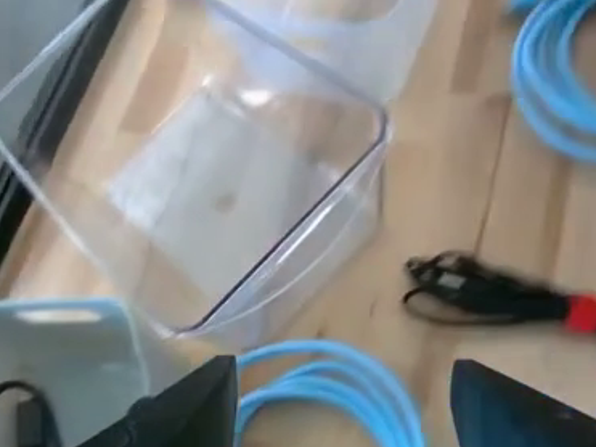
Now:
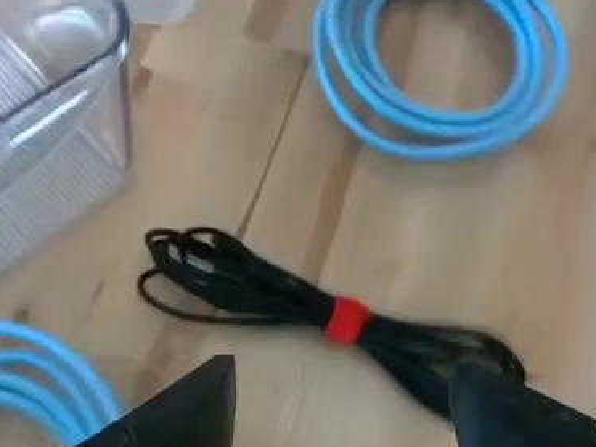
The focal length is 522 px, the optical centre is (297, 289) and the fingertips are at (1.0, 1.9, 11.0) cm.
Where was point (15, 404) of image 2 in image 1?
[327, 397]
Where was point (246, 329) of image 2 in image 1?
[496, 327]
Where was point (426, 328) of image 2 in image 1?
out of view
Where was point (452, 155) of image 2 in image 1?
out of view
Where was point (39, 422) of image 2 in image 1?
[345, 408]
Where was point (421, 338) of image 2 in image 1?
out of view
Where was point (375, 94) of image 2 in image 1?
[581, 113]
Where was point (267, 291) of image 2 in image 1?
[509, 295]
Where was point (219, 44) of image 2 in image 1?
[431, 106]
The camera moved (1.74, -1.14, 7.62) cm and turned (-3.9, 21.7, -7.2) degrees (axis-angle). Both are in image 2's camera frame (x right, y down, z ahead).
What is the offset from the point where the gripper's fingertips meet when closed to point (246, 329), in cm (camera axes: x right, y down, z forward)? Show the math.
Match in image 1: (496, 327)
Lens distortion: small
Without the rotation = (496, 327) rotated by (3.9, -21.7, 7.2) degrees = (286, 301)
Parallax in x = 286 - 246 = 40 px
Pixels from centre = 286 - 297 = -11 px
Depth = (focal length * move right - pixels from centre * move ahead) / parallax = (522 * 1.74 - (-11) * 7.62) / 40 = (908.28 - (-83.82)) / 40 = 992.1 / 40 = 24.8 cm
Right of the camera = (x - centre x) * depth / focal length = (246 - 297) * 24.8 / 522 = -2.4 cm
Down from the camera = (y - centre y) * depth / focal length = (329 - 289) * 24.8 / 522 = 1.9 cm
From the fingertips = (right, down, depth) - fingertips = (-2.4, 1.9, 24.8) - (1.0, 1.9, 11.0) = (-3.4, 0.0, 13.8) cm
Between the fingers? no
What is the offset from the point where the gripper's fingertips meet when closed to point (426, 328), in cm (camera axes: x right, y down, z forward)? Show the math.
Match in image 1: out of view, so can't triangulate
Depth: about 25.0 cm
Right of the camera = (x - centre x) * depth / focal length = (426 - 297) * 25.0 / 522 = 6.2 cm
Down from the camera = (y - centre y) * depth / focal length = (328 - 289) * 25.0 / 522 = 1.9 cm
From the fingertips = (right, down, depth) - fingertips = (6.2, 1.9, 25.0) - (1.0, 1.9, 11.0) = (5.2, 0.0, 14.0) cm
Between the fingers? no
